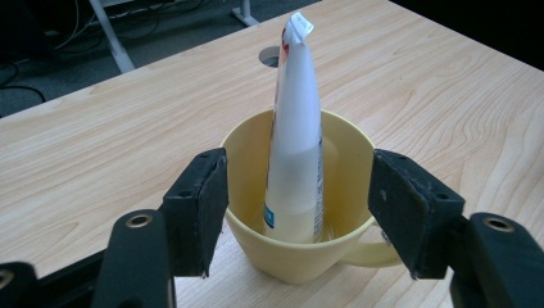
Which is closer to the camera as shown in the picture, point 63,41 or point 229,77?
point 229,77

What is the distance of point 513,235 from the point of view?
0.060 meters

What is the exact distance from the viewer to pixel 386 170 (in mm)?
89

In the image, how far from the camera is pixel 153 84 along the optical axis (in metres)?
0.334

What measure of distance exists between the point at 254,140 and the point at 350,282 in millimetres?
125

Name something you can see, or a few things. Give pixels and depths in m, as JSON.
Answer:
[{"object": "tube", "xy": [295, 128], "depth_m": 0.128}, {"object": "mug", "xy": [291, 256], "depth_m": 0.125}]

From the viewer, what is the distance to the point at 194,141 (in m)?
0.280

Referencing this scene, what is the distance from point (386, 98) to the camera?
12.57 inches

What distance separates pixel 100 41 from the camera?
1548mm

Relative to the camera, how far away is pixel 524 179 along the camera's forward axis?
253 millimetres

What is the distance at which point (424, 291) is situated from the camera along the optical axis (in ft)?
0.645

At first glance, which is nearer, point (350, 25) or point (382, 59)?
point (382, 59)

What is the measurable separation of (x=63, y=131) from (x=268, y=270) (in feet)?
0.855

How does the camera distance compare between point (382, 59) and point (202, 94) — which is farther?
point (382, 59)

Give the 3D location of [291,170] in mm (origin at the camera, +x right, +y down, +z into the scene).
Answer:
(10, 8, 137)

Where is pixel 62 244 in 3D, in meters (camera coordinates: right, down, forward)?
(-0.164, 0.071, 0.216)

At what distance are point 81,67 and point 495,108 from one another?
1.690 metres

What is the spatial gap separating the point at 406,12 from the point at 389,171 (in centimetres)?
45.8
